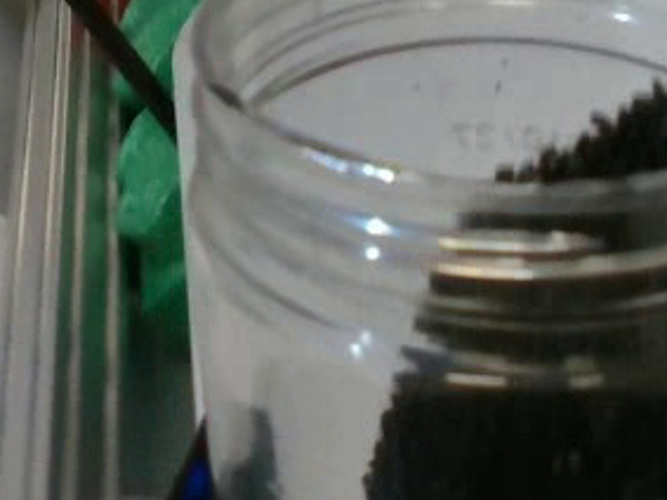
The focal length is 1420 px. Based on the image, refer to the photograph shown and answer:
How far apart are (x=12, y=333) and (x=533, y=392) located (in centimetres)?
75.1

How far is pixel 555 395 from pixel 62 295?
73.5 centimetres

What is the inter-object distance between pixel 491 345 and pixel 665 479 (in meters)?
0.020

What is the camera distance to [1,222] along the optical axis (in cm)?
96.4

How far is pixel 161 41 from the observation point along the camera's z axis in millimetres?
976

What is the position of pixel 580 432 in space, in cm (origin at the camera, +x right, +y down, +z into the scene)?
(2.1, 1.6, 12.8)

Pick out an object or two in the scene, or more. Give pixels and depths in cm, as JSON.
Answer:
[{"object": "jar", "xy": [526, 357], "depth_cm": 12.6}]

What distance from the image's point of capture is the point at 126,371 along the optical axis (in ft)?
2.751

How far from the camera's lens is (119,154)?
0.974 metres

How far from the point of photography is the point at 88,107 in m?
0.992

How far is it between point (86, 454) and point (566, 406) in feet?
2.167

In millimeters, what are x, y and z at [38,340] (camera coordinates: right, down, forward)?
(-171, 53, 818)

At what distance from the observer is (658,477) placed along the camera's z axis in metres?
0.131

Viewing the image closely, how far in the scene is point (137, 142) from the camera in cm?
93.8

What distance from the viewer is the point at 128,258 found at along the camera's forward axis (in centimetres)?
91.9
